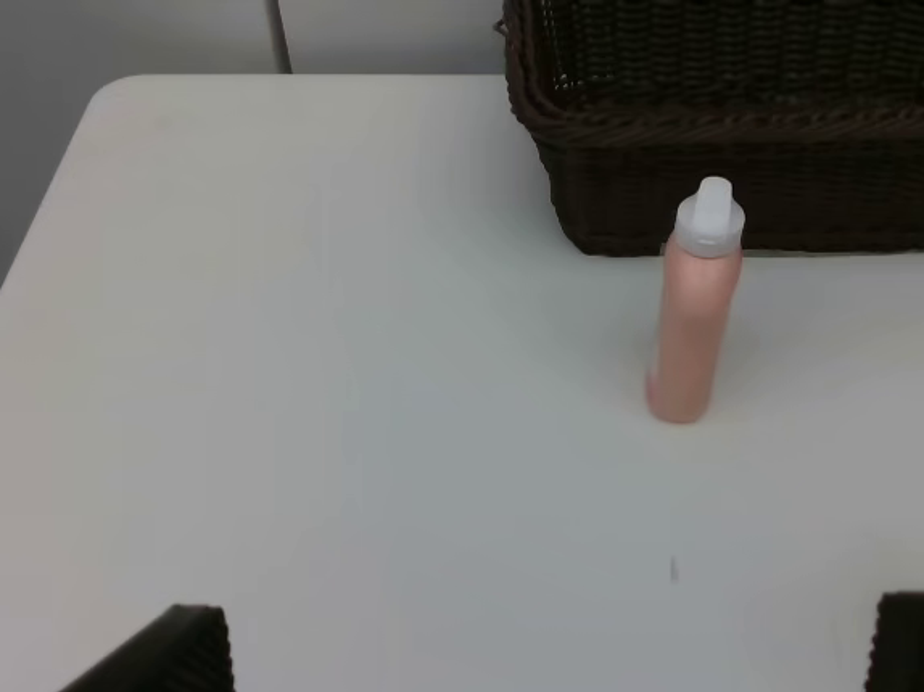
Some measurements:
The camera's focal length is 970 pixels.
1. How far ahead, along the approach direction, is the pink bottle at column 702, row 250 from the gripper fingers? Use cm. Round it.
Around 28 cm to go.
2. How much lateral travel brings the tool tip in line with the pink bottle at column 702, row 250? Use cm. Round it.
It comes to 7 cm right.
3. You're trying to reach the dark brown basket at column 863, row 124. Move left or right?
Easy: right.
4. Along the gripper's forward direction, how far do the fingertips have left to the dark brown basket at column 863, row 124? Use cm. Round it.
About 37 cm.
